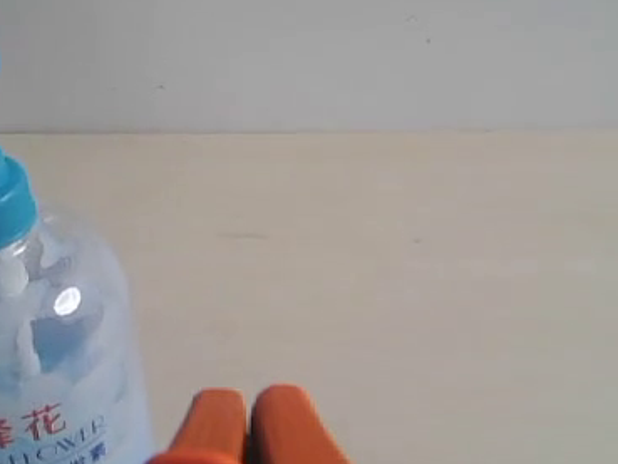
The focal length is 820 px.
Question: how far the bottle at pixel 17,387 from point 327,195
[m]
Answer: 0.383 metres

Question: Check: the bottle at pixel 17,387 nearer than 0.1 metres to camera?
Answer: nope

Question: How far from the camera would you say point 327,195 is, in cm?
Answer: 61.4 centimetres

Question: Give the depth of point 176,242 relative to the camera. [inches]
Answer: 22.4 inches

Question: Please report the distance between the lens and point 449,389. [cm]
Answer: 46.9 centimetres

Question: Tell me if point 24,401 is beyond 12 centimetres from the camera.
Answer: yep

